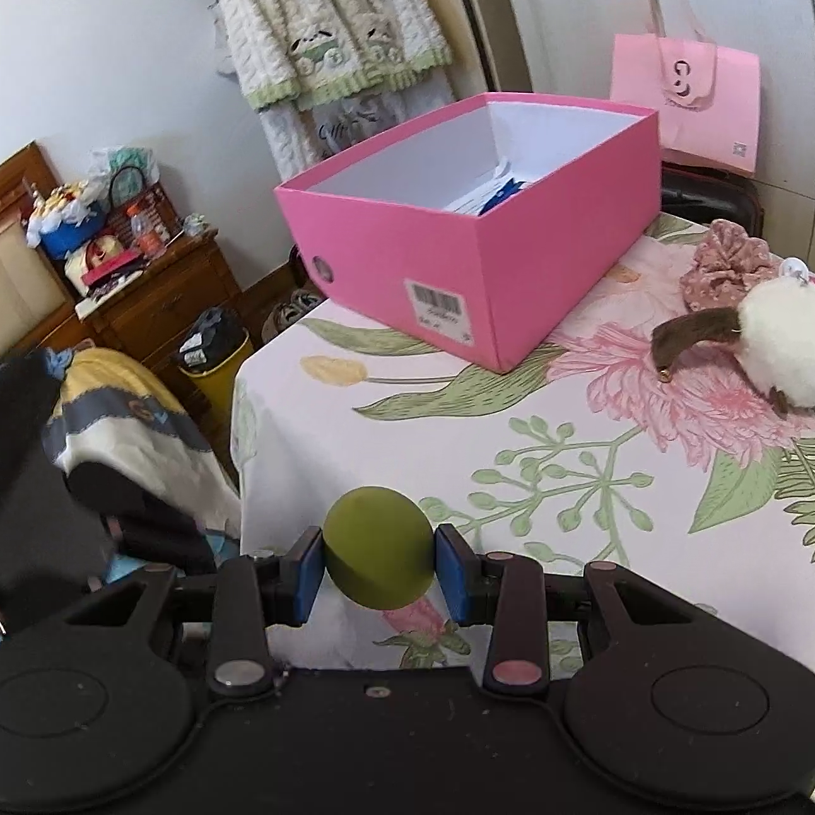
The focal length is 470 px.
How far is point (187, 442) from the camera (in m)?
0.979
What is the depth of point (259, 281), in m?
1.723
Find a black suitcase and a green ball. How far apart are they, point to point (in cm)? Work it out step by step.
Black suitcase: at (701, 195), depth: about 62.6 cm
Green ball: at (378, 540), depth: about 13.2 cm
Offset across the image: about 74.8 cm
Depth offset = 62.6 - 13.2 = 49.4 cm
Total distance = sqrt(offset across the image^2 + depth offset^2) = sqrt(74.8^2 + 49.4^2) = 89.6 cm
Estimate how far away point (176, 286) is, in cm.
120.8
